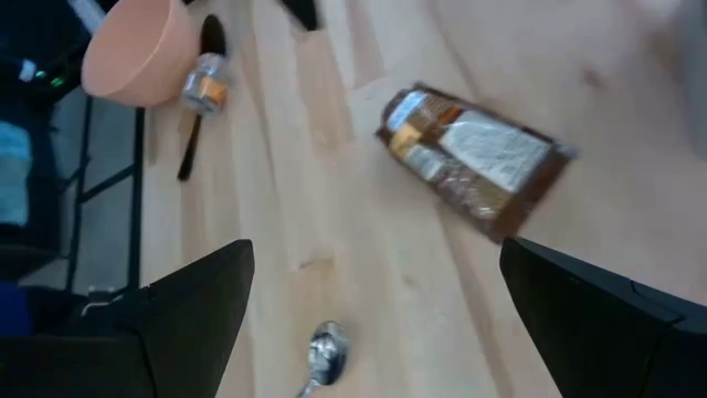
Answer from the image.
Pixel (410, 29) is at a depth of 12.6 in.
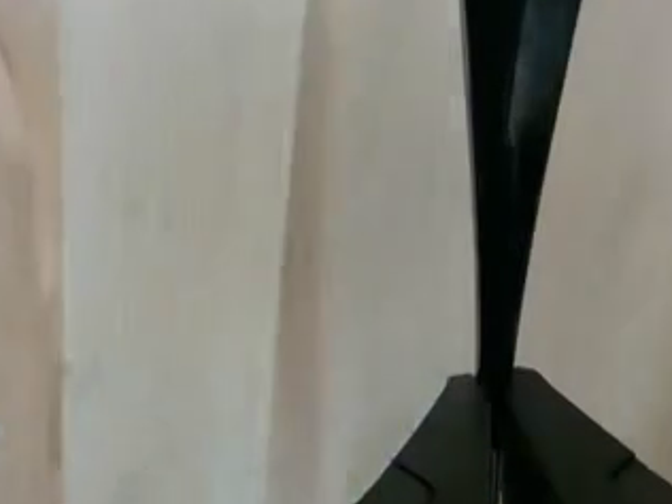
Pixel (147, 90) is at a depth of 5.4 in.
